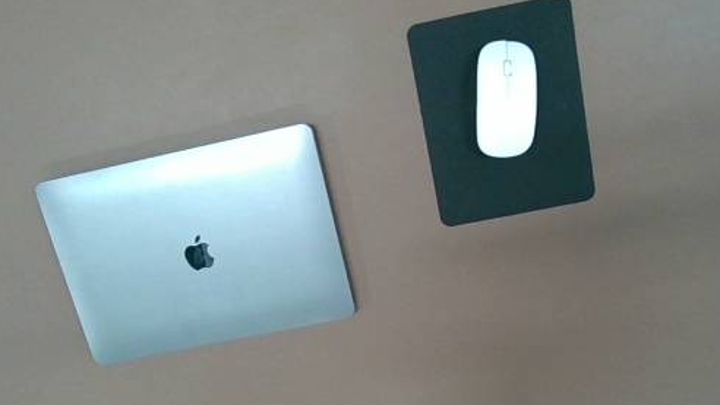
Query: Quick one: depth of the mouse (centimeters)? No need to be exact. Digits only.
Result: 55
Query: I'm about to grab the silver laptop. How wide is it (centimeters)? No need to be exact. Digits only.
Result: 21
Query: Checking: how far is the silver laptop from my camera right now (centimeters)? No need to be exact. Digits only.
Result: 61
Query: will need to grip the mouse, how wide is it
Answer in centimeters. No need to be exact. Digits only.
Result: 6
Query: How long is the silver laptop in reality (centimeters)? No need to be exact. Digits only.
Result: 30
